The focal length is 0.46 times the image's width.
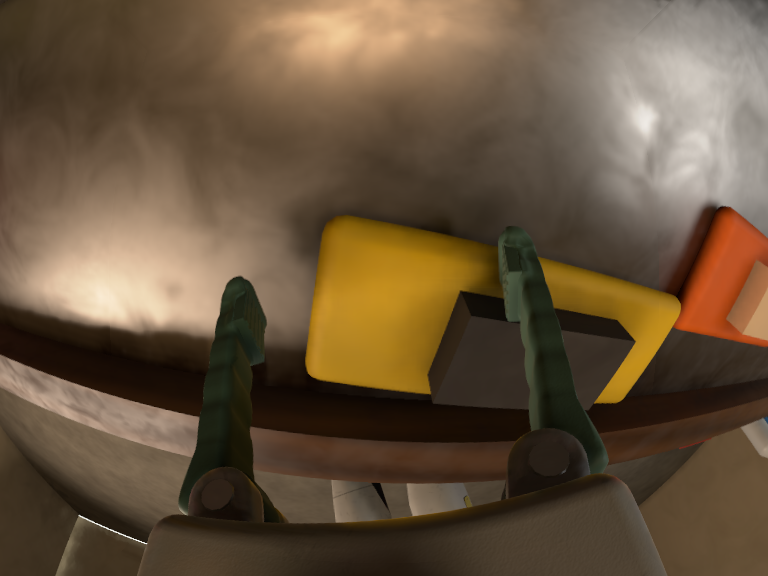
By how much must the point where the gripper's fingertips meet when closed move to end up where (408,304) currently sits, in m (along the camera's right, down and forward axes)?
(0.017, 0.014, 0.008)

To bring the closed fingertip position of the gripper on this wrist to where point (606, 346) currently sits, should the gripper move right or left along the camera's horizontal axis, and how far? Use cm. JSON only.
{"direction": "right", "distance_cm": 13.6}

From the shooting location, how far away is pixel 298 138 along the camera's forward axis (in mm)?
160

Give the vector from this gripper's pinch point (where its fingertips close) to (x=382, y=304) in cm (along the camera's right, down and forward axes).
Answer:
(0.3, 1.4, 0.8)

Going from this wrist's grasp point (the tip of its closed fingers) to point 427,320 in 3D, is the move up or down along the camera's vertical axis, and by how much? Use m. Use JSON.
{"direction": "down", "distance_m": 0.023}

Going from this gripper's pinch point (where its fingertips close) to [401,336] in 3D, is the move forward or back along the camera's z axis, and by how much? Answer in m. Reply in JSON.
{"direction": "forward", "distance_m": 0.019}

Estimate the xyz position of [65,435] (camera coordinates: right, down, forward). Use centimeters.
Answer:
(-240.6, 111.4, 169.8)

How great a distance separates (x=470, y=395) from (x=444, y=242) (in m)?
0.09

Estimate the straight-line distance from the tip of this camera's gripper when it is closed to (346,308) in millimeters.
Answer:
24

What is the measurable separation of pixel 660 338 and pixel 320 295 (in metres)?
0.25

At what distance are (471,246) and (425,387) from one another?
0.10 meters

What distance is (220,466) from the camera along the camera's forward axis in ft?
0.26

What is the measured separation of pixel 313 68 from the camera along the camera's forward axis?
0.14 meters

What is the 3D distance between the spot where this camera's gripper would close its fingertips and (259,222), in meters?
0.07

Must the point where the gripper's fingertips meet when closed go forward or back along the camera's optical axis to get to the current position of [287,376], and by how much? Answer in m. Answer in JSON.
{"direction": "forward", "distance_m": 0.062}

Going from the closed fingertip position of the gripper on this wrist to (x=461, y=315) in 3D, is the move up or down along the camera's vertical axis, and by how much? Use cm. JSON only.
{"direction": "down", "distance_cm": 1.9}

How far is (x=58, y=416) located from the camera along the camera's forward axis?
1.58 meters

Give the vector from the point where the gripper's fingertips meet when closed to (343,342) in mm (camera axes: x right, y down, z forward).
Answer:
(-19, 36, 20)

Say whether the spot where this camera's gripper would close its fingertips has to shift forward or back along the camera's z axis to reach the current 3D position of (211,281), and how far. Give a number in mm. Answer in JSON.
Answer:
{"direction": "forward", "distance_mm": 22}

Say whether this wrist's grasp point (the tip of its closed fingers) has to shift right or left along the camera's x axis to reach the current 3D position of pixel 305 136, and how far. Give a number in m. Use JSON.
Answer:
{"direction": "left", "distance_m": 0.035}
